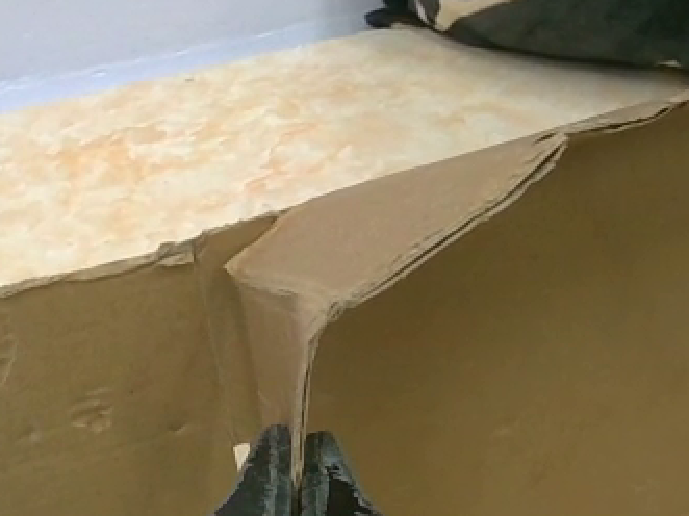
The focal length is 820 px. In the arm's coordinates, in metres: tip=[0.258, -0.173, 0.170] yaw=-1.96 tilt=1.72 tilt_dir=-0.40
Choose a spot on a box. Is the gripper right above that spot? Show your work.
Box: pixel (627, 306)
Going straight down, the gripper lands at: (309, 453)
Offset right in the image ≈ 0.085 m
Offset up in the image ≈ 0.075 m
Image right, in the arm's axes = (cos(yaw), sin(yaw)) = (cos(-1.96), sin(-1.96)) = (-0.379, -0.925)
Image up, in the arm's axes = (-sin(yaw), cos(yaw)) = (0.925, -0.379)
Move = offset right × image right + offset up × image up = 0.085 × (-0.379, -0.925) + 0.075 × (0.925, -0.379) = (0.037, -0.107) m
Goal = tip + move = (0.258, -0.173) + (0.037, -0.107) = (0.295, -0.280) m
Distance to move = √(0.037² + (-0.107)²) = 0.113 m
Lined up (within 0.02 m)? 0.113 ≥ 0.02, so no
